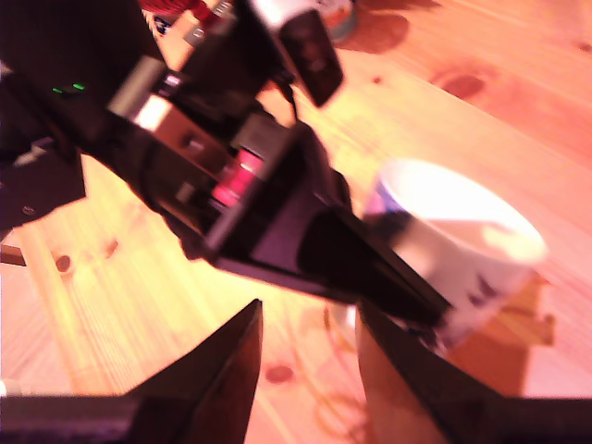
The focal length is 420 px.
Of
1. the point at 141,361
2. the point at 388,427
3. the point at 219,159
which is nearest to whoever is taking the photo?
the point at 388,427

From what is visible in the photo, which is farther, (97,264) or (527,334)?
(97,264)

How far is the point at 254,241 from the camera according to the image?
0.493 feet

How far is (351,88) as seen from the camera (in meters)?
0.472

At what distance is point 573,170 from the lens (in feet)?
1.126

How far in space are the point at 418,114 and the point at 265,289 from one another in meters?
0.234

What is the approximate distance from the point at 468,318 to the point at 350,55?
0.399m

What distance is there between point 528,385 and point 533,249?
0.576 ft

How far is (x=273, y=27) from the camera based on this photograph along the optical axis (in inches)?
7.16

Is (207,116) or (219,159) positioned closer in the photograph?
(219,159)

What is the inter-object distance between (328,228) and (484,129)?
0.294 meters

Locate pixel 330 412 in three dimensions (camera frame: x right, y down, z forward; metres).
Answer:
(0.024, 0.159, 0.352)

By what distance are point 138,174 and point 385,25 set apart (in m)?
0.399

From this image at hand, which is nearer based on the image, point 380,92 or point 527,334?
point 527,334

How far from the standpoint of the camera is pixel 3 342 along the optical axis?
5.369ft

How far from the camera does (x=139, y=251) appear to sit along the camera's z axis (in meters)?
0.514

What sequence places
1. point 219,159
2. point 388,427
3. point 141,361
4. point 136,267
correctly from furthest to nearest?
point 136,267, point 141,361, point 219,159, point 388,427

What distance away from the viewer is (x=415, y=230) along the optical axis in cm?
16.6

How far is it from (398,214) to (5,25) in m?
0.160

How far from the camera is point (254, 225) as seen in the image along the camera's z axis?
0.495 ft

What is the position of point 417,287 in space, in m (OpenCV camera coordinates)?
(0.041, 0.023, 0.149)

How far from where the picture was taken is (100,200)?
1.904 feet

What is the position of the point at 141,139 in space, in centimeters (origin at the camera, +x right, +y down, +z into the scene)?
(-6.9, -3.6, 18.3)
